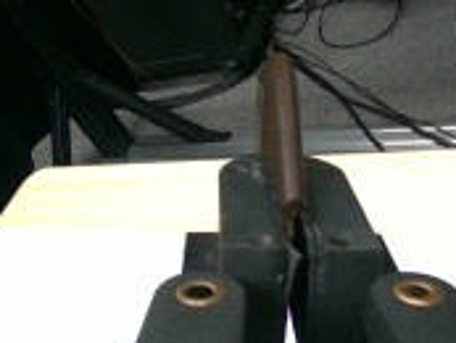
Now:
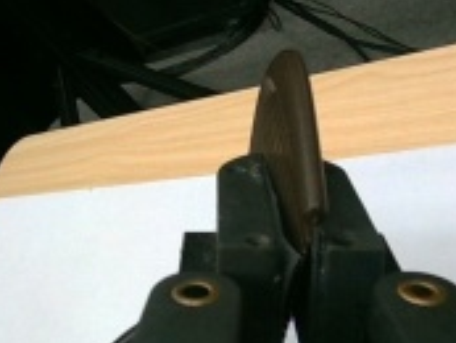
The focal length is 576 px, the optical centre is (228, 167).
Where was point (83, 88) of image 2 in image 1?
[77, 111]
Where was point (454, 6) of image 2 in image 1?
[443, 79]
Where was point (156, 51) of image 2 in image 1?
[152, 81]
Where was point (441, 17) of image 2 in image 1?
[430, 87]
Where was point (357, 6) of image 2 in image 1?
[351, 65]
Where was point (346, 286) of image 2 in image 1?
on the gripper
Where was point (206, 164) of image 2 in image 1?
hidden
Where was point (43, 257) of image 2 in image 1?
[68, 294]
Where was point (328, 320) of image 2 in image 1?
on the gripper
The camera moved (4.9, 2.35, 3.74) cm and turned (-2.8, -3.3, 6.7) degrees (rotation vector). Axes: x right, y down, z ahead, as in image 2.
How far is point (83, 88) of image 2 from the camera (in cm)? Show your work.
In image 1: (77, 111)
Lens distortion: small
Corrected for the turn = (77, 111) rotated by (2.8, 3.3, -6.7) degrees = (104, 99)
Shift in x = 104 - 83 = 21 px
Pixels from centre = 104 - 228 = -124 px
Depth = (focal length × move right - pixels from centre × move ahead) / shift = (576 × 4.9 - (-124) × 3.74) / 21 = (2822.4 - (-463.76)) / 21 = 3286.16 / 21 = 156.5 cm
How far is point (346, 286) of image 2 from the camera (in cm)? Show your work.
In image 1: it moves with the camera, so can't triangulate
Depth by eye ≈ 7.9 cm
